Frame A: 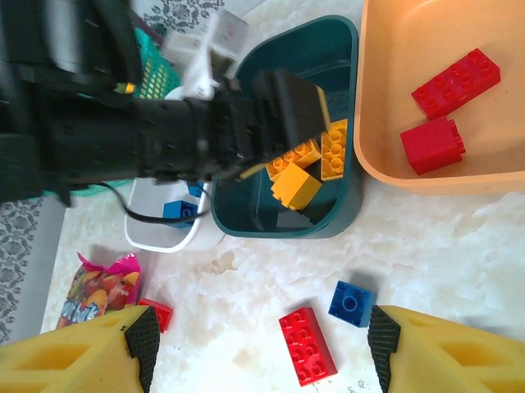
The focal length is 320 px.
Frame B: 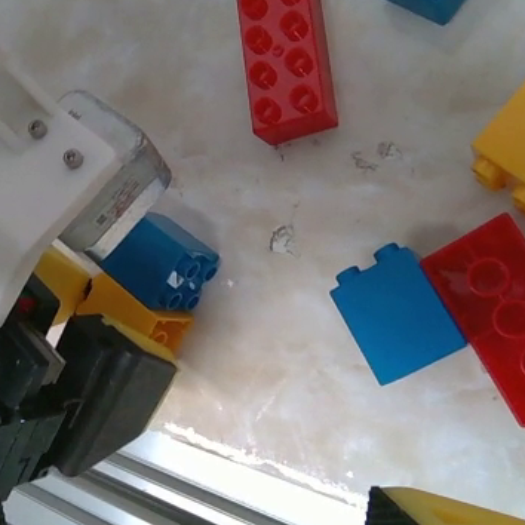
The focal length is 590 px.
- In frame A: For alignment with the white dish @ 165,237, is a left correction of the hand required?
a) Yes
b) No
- a)
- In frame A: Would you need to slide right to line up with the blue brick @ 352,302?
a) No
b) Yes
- b)
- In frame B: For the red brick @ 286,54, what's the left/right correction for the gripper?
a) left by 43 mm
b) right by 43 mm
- b)
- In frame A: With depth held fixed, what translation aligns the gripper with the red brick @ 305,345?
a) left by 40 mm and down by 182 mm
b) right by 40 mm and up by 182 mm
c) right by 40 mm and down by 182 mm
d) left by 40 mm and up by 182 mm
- c)
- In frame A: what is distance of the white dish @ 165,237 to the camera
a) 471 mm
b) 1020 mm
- a)
